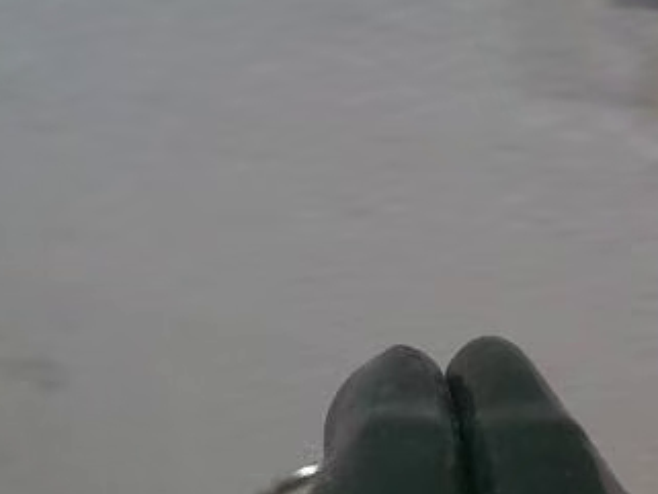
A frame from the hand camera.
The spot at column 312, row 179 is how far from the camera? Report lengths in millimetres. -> 207
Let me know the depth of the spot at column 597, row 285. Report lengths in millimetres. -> 186
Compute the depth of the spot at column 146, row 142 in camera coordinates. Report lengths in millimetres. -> 224
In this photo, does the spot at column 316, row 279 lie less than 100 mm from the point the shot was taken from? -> No
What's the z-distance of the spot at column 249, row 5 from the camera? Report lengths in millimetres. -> 194
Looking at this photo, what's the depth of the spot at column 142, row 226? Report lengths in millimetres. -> 239
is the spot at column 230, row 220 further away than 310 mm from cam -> No
